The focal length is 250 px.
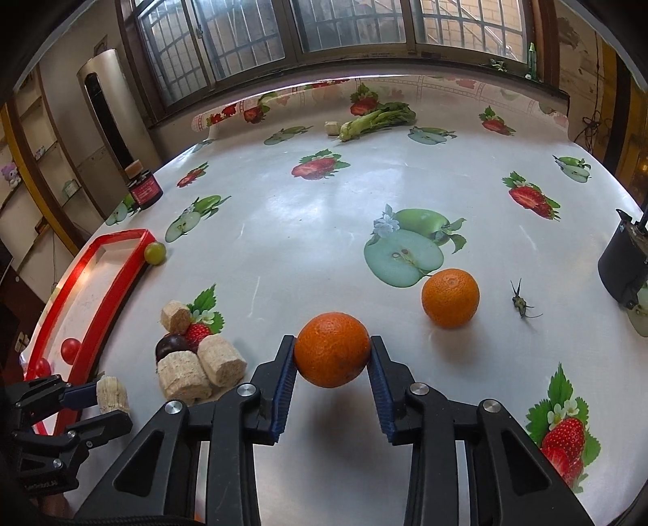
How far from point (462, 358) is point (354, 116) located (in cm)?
46.9

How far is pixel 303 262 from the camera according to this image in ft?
0.633

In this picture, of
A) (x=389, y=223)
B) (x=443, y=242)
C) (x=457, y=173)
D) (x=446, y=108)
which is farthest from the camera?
(x=446, y=108)

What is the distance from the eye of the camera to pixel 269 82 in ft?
3.357

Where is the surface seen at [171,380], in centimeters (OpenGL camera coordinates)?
(-9.1, -5.8, -11.3)

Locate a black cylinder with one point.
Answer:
[623,266]

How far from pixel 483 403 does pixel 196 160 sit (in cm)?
60.8

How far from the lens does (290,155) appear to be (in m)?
0.340

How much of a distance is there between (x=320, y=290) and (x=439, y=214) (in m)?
0.127

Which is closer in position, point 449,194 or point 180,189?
point 449,194

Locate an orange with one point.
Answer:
(333,357)

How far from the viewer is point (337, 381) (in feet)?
0.334

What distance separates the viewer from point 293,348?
0.362 ft

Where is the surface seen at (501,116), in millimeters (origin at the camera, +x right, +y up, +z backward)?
(348, 330, -334)

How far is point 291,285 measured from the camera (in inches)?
7.14

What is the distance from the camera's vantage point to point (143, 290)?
214 mm

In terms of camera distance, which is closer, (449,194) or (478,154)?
(449,194)

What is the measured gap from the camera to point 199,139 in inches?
56.89

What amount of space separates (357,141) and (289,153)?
10.6 centimetres
